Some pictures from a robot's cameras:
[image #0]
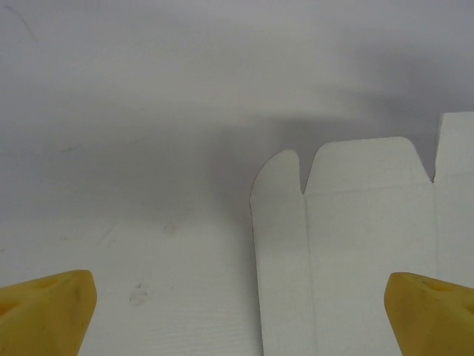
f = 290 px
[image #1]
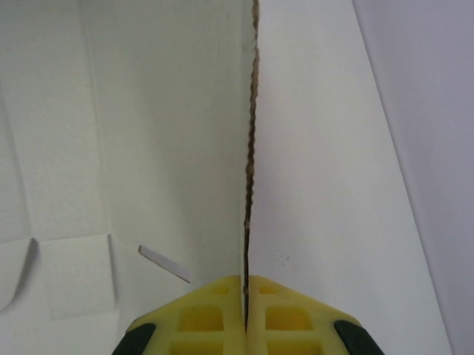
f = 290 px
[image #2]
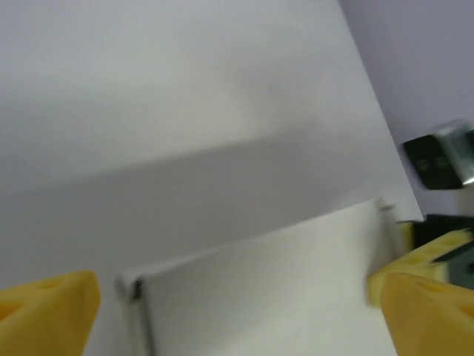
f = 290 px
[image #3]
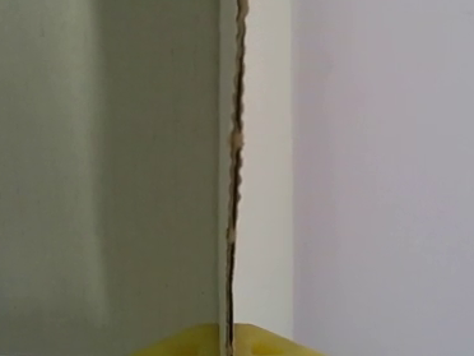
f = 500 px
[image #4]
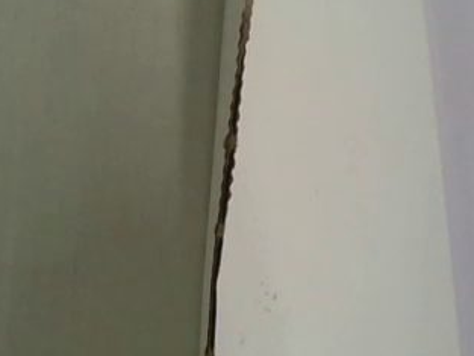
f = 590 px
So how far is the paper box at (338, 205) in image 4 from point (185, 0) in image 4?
15.4 centimetres
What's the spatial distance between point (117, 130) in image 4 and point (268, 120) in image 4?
9.4 centimetres
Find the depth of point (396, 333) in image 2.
8.5 centimetres
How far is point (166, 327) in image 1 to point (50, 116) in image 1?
15.0 centimetres
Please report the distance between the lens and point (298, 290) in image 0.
22.1 centimetres
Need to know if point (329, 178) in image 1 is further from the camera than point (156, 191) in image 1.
Yes
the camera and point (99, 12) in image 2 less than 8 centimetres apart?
No
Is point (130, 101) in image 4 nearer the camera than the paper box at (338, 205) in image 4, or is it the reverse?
Point (130, 101) in image 4
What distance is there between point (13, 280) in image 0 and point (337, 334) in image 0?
23.7 centimetres
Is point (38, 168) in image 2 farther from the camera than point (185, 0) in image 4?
No
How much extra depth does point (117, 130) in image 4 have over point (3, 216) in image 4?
3.4 centimetres
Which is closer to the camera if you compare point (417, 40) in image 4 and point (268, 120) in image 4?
Point (268, 120) in image 4
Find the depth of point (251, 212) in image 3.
41.3 centimetres
